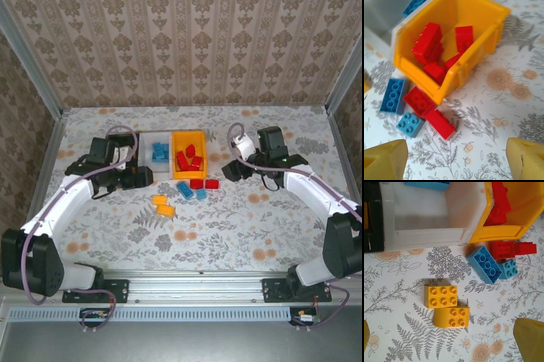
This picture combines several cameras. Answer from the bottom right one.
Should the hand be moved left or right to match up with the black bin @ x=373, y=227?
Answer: Left
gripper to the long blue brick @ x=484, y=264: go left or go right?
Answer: Right
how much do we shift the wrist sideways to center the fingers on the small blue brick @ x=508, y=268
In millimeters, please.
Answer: 128 millimeters to the right
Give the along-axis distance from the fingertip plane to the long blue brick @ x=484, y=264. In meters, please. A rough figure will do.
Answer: 0.16 meters
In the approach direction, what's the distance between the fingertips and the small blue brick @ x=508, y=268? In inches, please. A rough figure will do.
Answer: 7 inches
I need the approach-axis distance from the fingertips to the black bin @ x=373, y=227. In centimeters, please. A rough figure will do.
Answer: 8 centimeters
